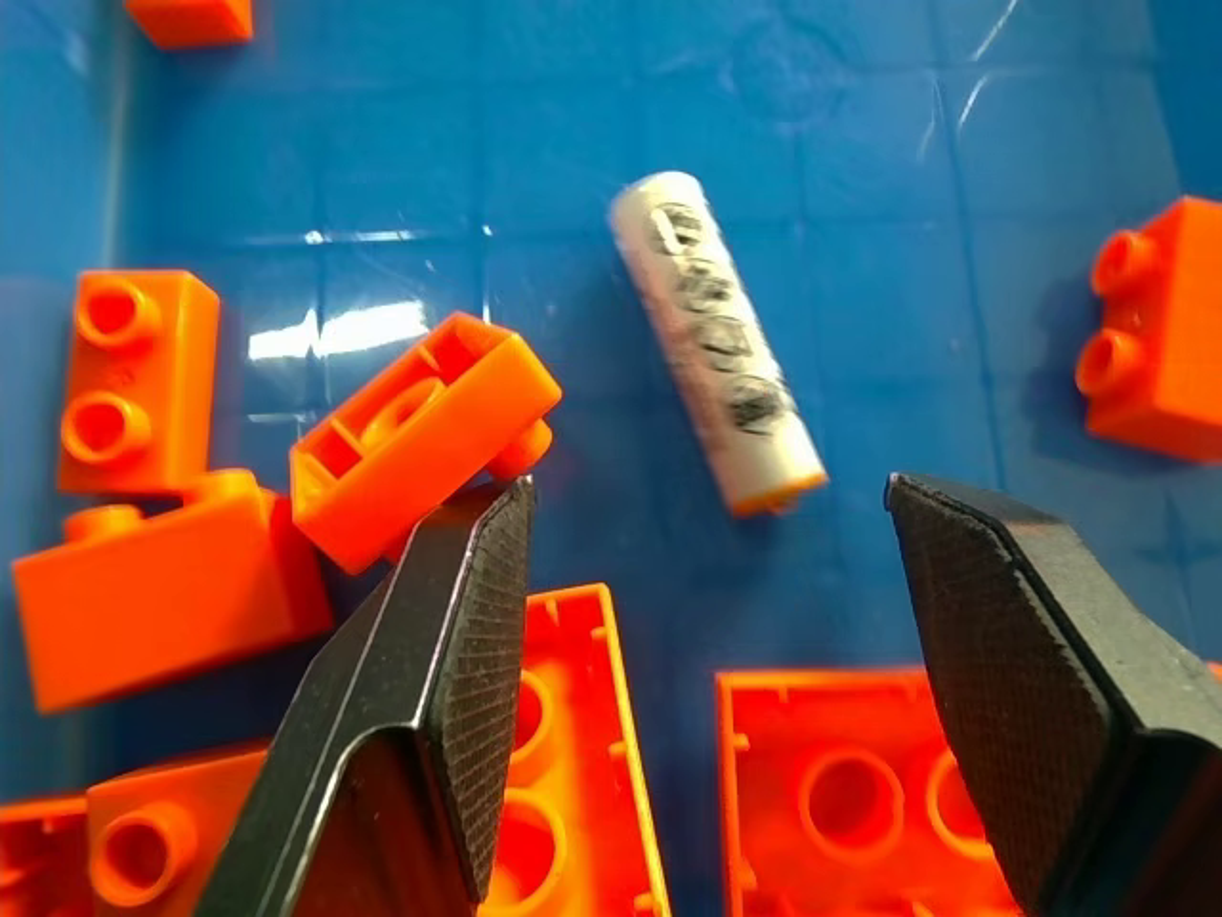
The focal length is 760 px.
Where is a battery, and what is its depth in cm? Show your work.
Position in the image: (716, 342)
Edges: (641, 180), (784, 508)
Span in pixels = √((784 - 641)² + (508 - 180)²) = 358 px
True span ≈ 5.5 cm
Distance from the camera = focal length × true span / span in pixels = 760 × 5.5 / 358 = 11.7 cm
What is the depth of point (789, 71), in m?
0.141
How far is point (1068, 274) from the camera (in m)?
0.132
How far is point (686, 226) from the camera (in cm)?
11.6
